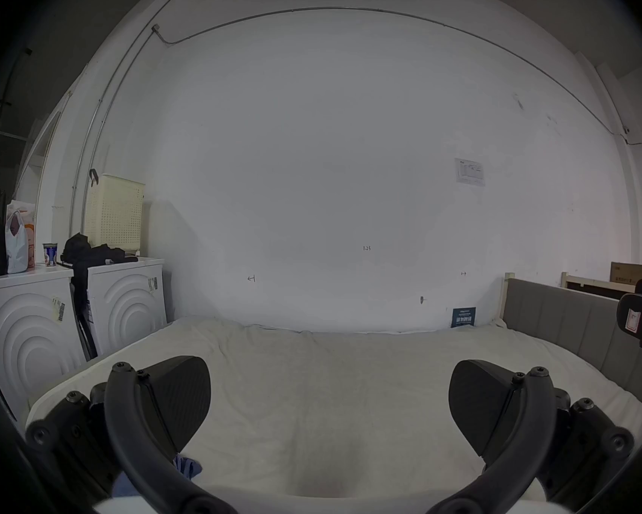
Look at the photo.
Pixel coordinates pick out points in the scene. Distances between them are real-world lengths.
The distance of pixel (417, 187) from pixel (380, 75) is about 33.3 in.
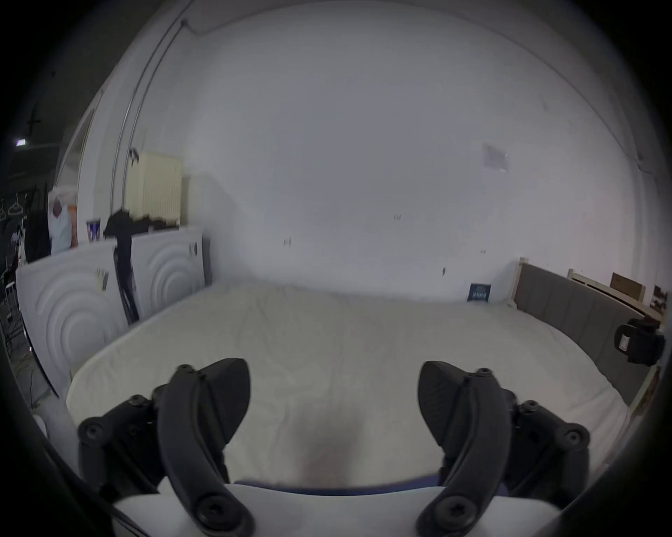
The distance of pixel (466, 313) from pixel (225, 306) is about 48.4 in.
